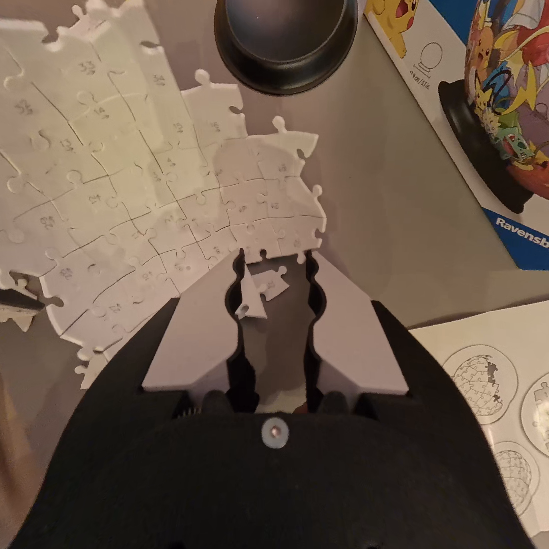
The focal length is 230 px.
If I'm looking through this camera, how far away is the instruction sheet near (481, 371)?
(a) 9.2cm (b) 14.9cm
(b) 14.9cm
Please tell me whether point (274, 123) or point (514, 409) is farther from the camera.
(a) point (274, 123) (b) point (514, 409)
(b) point (514, 409)
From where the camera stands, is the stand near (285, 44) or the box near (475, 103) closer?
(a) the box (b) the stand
(a) the box
